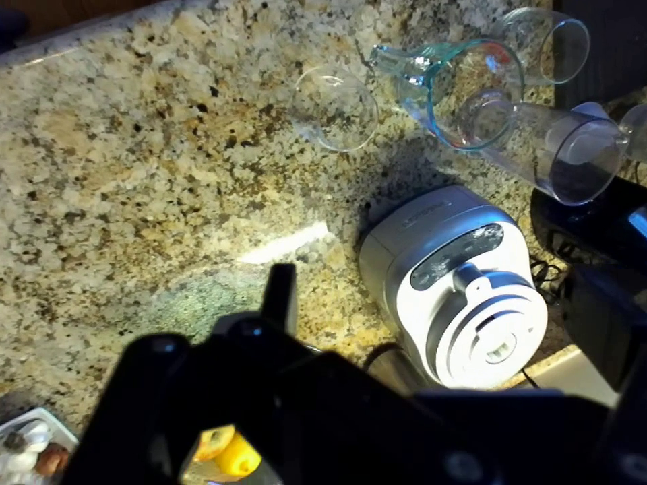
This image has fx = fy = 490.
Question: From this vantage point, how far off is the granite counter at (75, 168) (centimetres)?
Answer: 53.1 centimetres.

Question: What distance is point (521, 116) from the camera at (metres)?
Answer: 0.587 metres.

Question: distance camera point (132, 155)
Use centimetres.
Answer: 54.5 centimetres.

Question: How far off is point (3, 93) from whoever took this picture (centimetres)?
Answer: 48.1 centimetres.

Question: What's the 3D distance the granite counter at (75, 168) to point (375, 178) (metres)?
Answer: 0.359 metres.

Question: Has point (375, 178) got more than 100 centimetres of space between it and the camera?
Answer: No.

